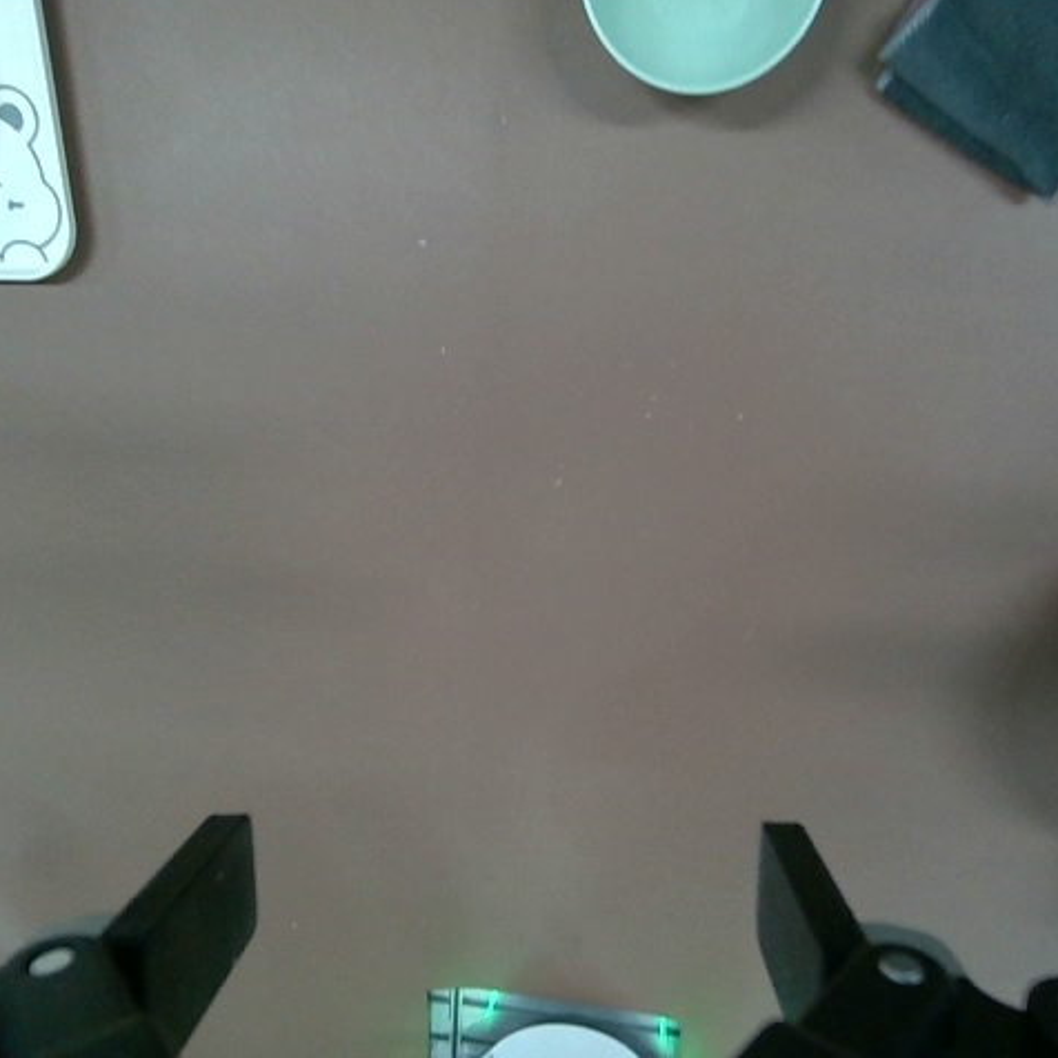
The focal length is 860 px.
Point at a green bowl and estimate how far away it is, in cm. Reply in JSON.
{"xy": [705, 38], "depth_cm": 45.5}
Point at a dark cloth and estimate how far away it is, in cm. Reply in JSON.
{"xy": [1043, 78], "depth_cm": 44.0}
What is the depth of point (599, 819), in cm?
60.5
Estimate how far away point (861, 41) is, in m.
0.46
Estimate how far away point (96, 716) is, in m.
0.63
